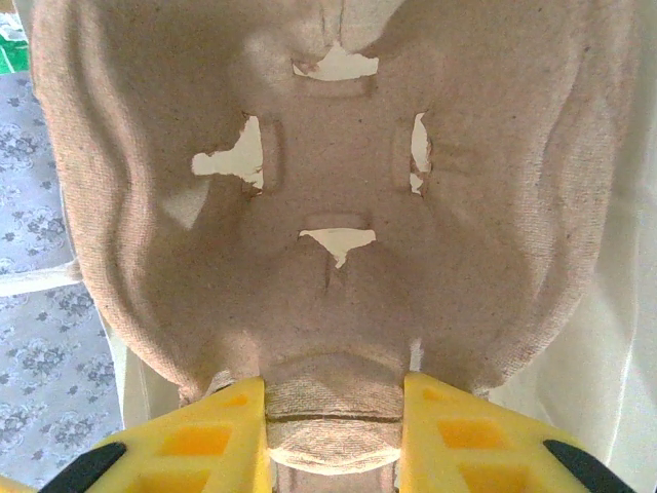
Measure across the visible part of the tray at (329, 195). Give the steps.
True size ≈ 10.2 cm
Edges: (74, 246), (597, 246)
Apparent size = 597 − 74 = 523 px
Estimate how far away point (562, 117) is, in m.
0.073
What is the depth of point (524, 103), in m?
0.078
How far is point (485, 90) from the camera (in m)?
0.087
